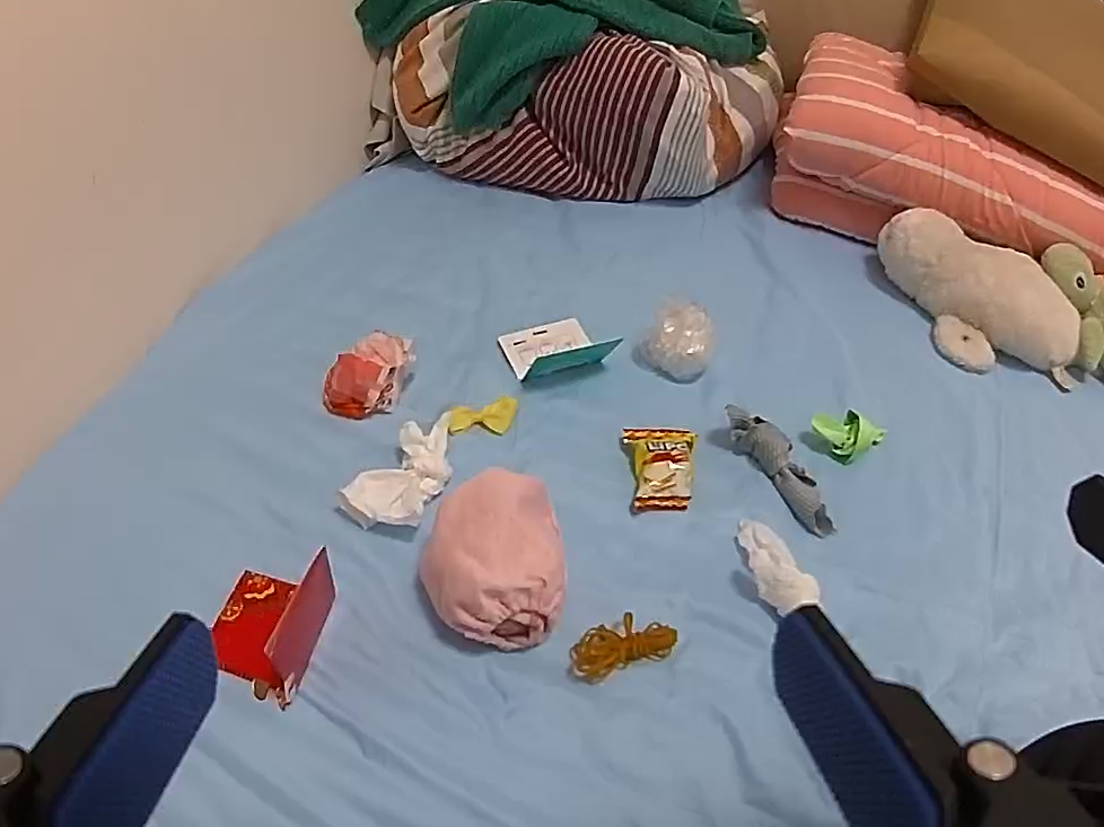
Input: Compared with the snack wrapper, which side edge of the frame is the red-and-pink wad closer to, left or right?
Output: left
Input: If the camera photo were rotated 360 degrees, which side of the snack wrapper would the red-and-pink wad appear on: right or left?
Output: left
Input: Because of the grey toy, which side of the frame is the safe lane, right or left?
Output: left
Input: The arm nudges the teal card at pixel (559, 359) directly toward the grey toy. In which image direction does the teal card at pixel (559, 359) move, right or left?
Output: right
